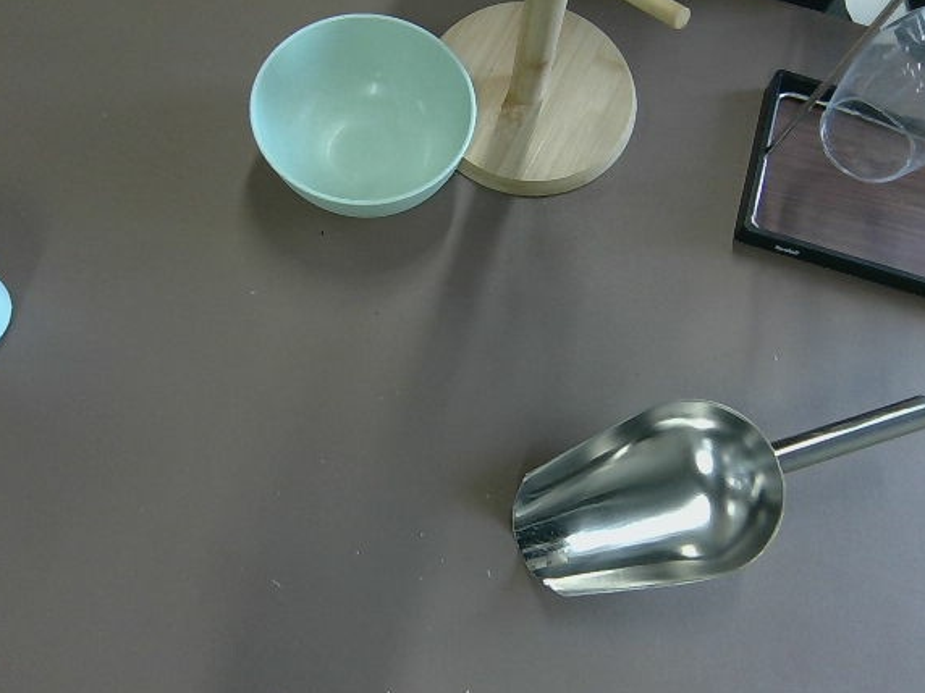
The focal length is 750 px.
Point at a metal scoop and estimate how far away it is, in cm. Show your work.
Pixel: (670, 499)
Opposite edges: (514, 534), (870, 445)
Size in pixels = √((870 - 514)² + (534 - 445)²) = 367 px
Real size ≈ 20.4 cm
Distance = focal length · real size / size in pixels = 750 · 20.4 / 367 = 41.7 cm
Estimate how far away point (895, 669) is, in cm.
42.4
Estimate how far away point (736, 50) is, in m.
0.547
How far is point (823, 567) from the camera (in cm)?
43.8
